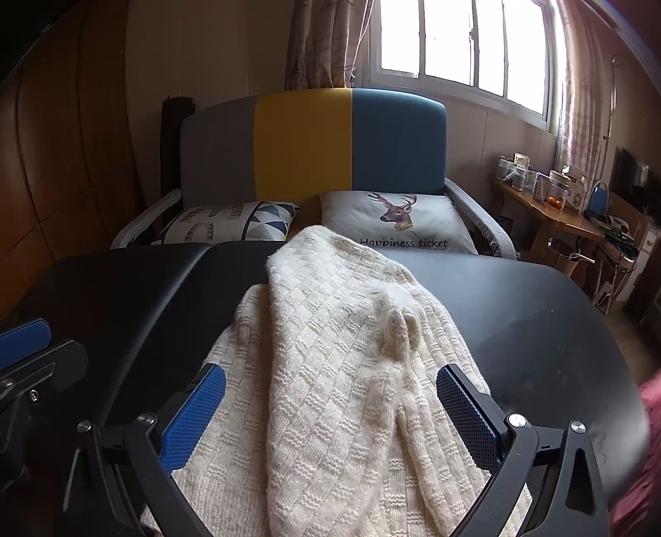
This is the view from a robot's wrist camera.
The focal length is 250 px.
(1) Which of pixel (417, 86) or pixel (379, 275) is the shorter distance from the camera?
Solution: Pixel (379, 275).
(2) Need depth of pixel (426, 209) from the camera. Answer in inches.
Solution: 29.7 in.
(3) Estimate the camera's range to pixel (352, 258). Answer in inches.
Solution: 16.4 in.
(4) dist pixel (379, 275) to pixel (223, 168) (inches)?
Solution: 32.8 in.
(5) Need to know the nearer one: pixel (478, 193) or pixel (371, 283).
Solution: Pixel (371, 283).
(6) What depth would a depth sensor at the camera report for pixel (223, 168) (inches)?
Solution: 34.2 in.
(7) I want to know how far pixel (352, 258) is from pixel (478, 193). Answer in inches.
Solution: 42.8 in.
